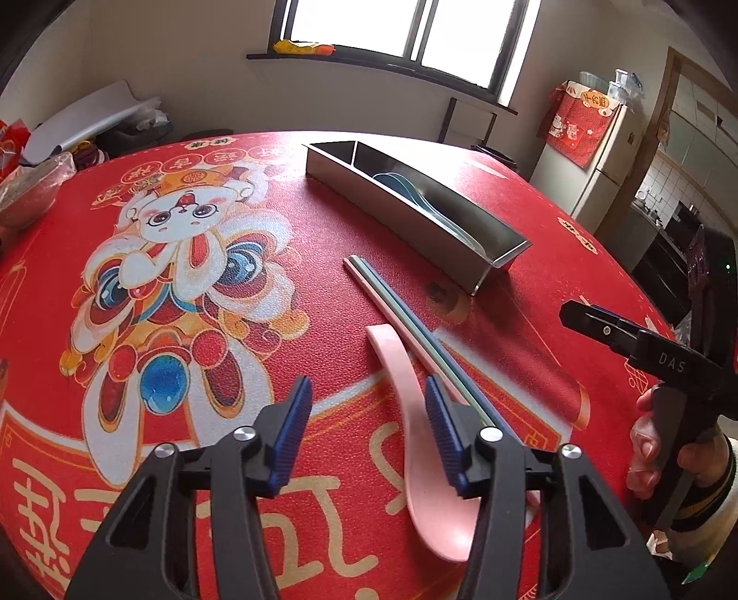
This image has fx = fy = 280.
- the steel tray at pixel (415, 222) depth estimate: 9.6 inches
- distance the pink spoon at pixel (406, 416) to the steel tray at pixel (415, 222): 6.7 inches
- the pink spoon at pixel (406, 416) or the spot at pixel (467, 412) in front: the spot at pixel (467, 412)
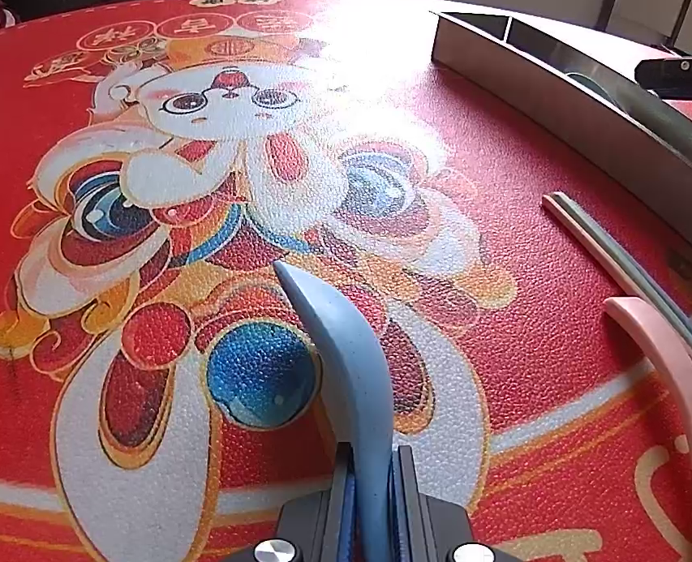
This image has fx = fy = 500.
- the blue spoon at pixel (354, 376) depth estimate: 4.6 inches
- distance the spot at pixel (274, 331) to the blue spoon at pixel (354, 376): 2.0 inches
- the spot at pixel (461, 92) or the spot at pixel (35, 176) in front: the spot at pixel (35, 176)
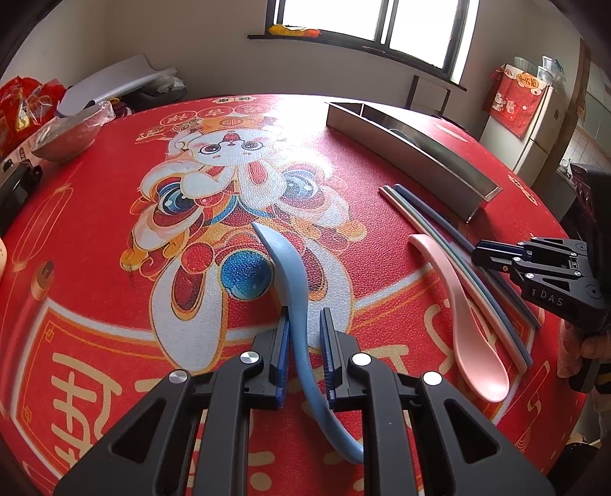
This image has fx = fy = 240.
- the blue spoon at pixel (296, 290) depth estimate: 4.7 inches
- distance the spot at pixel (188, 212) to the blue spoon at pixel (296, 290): 4.9 inches
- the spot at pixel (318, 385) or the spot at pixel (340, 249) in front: the spot at pixel (318, 385)
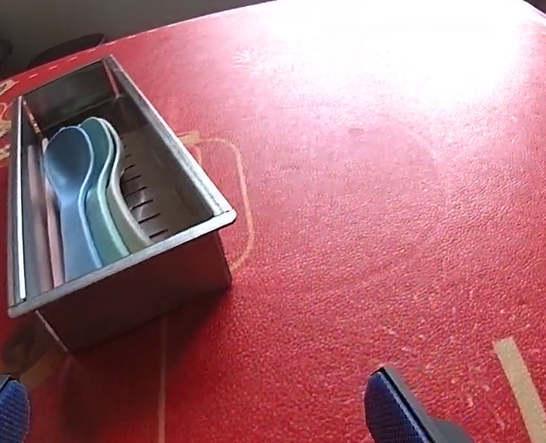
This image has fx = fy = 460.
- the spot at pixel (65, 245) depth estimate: 8.5 inches
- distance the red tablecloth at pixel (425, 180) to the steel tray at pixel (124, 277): 6.5 inches
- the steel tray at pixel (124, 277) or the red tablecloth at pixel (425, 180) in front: the steel tray
